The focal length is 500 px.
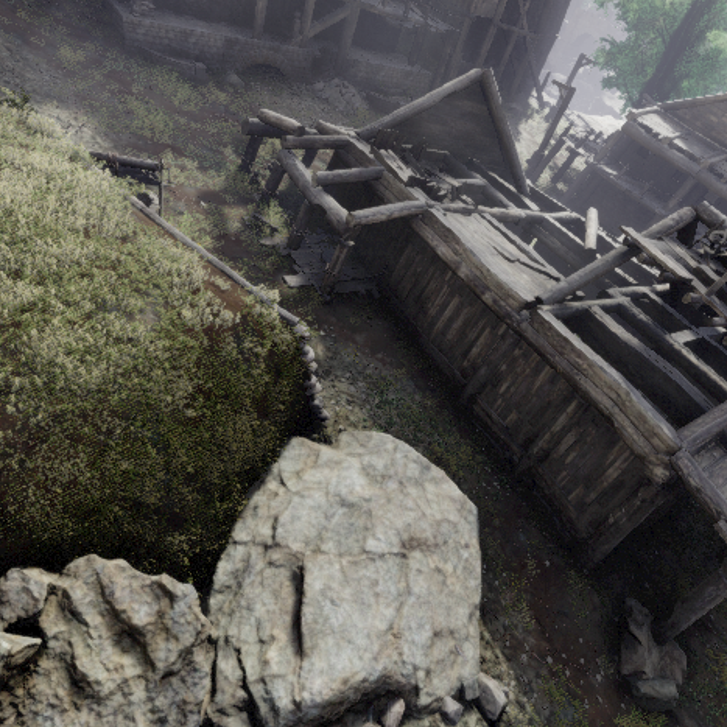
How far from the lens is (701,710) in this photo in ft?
33.3

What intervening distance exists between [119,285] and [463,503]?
304 inches

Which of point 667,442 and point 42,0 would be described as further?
point 42,0

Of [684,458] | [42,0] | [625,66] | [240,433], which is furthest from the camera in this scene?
[625,66]

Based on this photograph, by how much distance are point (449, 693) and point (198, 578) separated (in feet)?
15.2

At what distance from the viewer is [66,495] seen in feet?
22.0

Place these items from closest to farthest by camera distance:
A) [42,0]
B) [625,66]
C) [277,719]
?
[277,719], [42,0], [625,66]

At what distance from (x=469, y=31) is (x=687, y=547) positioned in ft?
110

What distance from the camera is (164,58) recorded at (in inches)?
800

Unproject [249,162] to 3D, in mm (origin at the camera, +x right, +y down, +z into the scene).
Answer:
(-4094, -7281, 18388)

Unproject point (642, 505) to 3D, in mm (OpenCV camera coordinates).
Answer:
(5948, 3025, 10348)

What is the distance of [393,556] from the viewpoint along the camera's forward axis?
886cm

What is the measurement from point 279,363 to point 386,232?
7898mm

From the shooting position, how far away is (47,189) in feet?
30.0

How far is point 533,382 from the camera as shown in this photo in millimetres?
12295

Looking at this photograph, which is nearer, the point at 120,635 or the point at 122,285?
the point at 120,635

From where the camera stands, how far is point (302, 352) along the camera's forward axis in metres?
10.1

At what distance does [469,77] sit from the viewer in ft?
58.5

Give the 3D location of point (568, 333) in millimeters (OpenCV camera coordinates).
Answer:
(4903, -693, 11679)

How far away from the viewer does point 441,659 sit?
27.5 feet

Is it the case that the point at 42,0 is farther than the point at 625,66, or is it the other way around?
the point at 625,66

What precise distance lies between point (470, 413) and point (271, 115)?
463 inches

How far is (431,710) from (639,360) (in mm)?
9312
